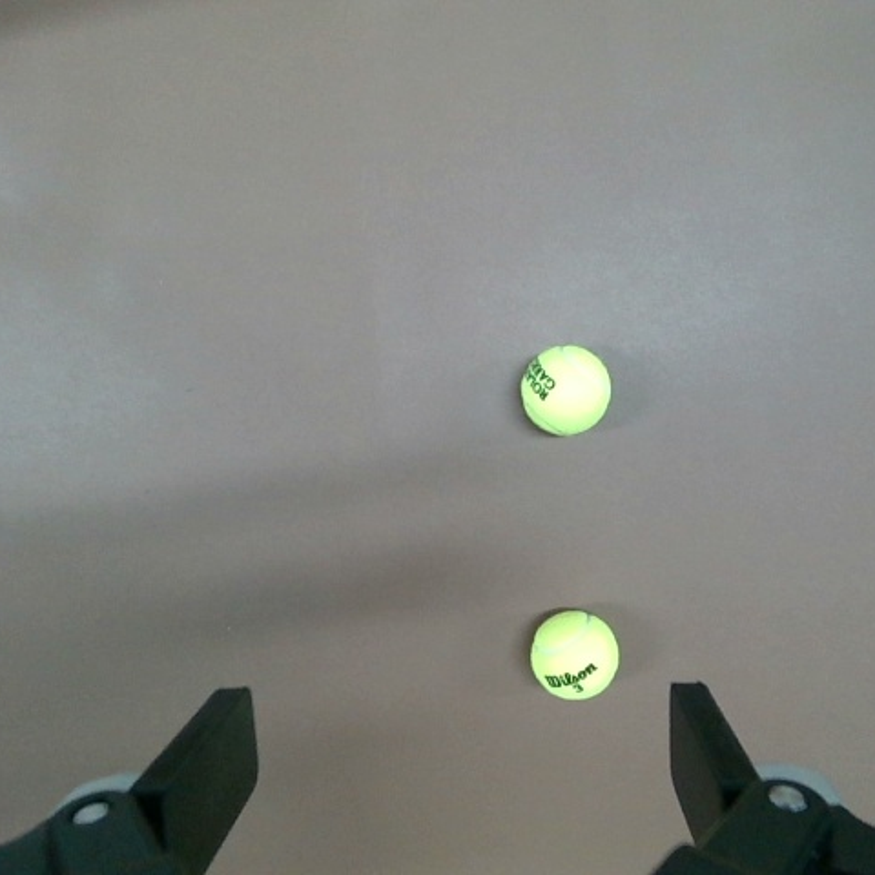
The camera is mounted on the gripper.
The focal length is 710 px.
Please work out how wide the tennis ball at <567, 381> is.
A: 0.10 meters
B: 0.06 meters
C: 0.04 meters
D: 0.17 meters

B

